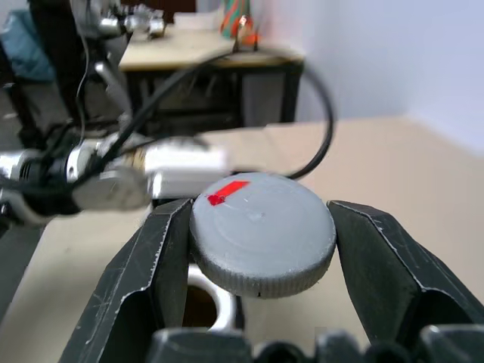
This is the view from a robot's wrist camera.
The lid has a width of four centimetres.
